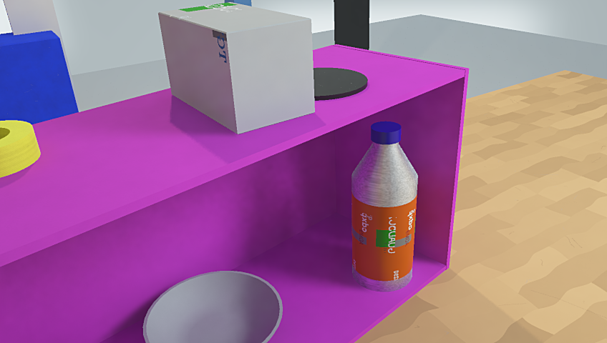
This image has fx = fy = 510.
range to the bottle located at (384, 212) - 51.0 cm
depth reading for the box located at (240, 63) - 34.7 cm
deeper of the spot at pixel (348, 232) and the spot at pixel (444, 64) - The spot at pixel (348, 232)
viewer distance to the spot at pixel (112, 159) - 33.7 cm
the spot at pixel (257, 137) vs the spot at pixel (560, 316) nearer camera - The spot at pixel (257, 137)
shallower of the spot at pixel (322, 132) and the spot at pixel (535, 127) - The spot at pixel (322, 132)
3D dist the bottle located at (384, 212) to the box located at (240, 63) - 23.5 cm
